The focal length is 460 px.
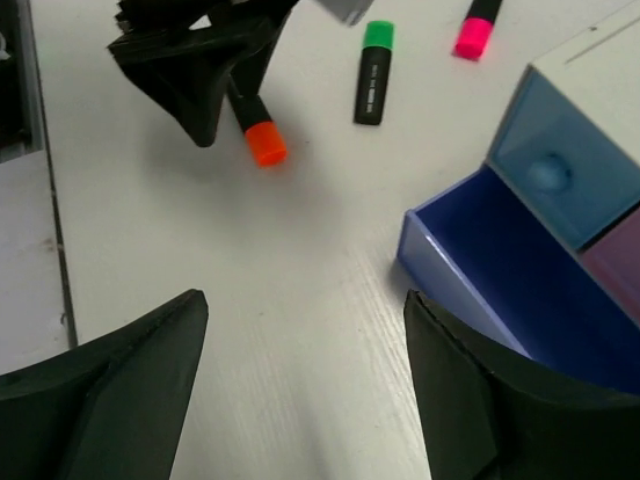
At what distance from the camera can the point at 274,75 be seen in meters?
0.419

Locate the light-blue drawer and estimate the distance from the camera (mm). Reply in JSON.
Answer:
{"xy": [550, 157], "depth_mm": 226}

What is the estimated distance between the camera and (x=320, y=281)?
0.338 m

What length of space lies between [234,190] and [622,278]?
274 millimetres

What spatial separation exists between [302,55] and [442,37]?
0.132 m

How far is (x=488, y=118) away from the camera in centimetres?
38.5

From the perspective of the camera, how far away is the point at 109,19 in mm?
464

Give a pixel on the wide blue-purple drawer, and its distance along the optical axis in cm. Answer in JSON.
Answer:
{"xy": [497, 278], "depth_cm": 32.8}

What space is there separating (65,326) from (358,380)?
0.219m

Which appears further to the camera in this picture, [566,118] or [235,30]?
[235,30]

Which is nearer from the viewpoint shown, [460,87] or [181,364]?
[181,364]

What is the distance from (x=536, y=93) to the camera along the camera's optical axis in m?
0.211

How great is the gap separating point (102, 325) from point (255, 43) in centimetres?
23.3

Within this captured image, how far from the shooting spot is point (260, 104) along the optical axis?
0.390 metres

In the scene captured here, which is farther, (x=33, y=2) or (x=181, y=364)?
(x=33, y=2)

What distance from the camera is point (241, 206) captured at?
14.45 inches

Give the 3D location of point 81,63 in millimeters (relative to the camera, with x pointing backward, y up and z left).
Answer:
(-442, 172, 231)

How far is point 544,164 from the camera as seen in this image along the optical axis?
226 mm

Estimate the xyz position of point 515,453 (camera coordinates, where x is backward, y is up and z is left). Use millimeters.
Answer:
(-65, -32, -29)
